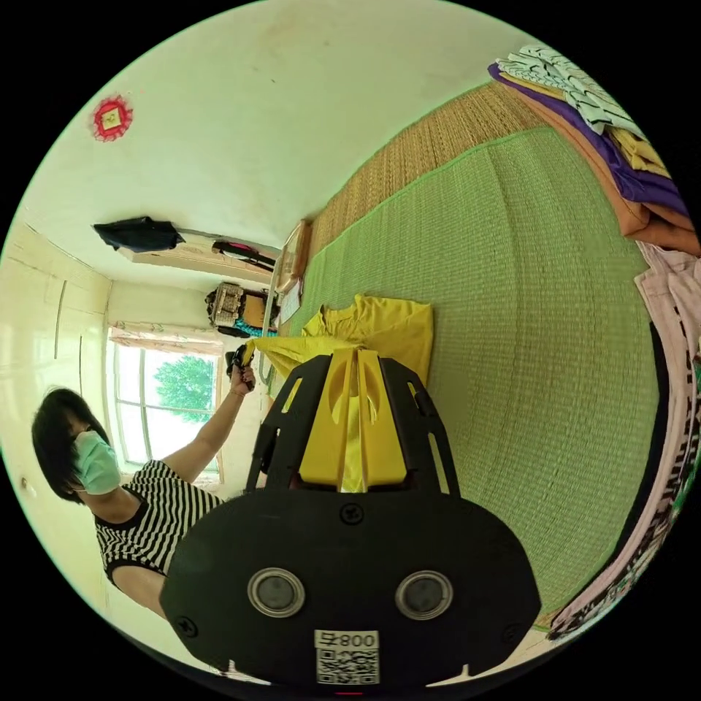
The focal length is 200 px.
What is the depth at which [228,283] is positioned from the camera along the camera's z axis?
2.688 m

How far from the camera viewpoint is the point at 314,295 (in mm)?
992

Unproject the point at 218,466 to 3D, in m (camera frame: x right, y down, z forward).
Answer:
(-3.151, 2.574, 3.718)

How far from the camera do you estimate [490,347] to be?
0.925 feet

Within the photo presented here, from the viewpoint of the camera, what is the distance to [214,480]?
367.4 cm

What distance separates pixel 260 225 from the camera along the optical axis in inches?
49.49

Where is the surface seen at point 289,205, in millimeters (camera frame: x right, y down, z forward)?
(-403, -927, 1033)

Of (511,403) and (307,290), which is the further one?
(307,290)

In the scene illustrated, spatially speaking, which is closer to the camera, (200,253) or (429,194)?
(429,194)

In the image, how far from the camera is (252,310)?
3.120m

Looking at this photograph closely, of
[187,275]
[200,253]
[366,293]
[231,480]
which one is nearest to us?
[366,293]

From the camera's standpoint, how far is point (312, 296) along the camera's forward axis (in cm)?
101.1

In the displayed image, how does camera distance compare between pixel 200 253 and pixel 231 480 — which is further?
pixel 231 480

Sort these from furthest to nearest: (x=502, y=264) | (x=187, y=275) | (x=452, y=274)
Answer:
(x=187, y=275) > (x=452, y=274) > (x=502, y=264)

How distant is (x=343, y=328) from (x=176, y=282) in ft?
12.703

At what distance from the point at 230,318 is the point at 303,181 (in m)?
2.551

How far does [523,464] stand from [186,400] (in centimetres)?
484.5

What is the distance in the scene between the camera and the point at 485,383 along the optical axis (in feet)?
0.922

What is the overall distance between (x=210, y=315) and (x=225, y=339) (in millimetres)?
778

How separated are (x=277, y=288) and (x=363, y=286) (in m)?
1.051

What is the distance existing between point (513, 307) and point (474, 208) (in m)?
0.224

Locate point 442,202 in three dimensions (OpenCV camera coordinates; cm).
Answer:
(20.6, -35.6, 37.2)

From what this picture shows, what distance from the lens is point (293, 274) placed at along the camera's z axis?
1.143 metres
